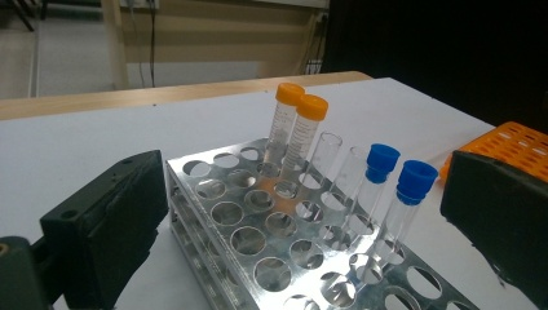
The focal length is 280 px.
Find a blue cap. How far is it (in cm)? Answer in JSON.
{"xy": [383, 156], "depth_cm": 15.3}
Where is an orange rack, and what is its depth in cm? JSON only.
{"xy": [515, 145], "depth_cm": 39.7}
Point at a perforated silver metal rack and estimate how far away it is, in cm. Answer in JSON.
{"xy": [277, 258], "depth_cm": 15.0}
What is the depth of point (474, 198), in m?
0.083
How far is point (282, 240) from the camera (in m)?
0.161
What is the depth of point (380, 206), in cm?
31.2
